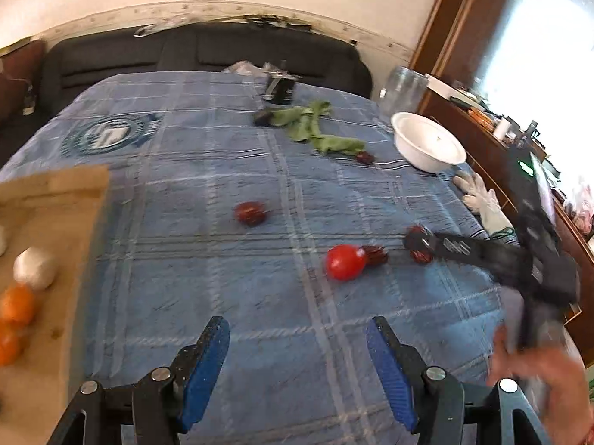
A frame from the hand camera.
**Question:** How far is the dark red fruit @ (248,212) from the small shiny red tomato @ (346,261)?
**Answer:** 9.2 cm

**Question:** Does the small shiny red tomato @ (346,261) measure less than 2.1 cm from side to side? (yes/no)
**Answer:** No

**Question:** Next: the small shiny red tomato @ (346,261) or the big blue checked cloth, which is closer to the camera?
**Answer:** The big blue checked cloth

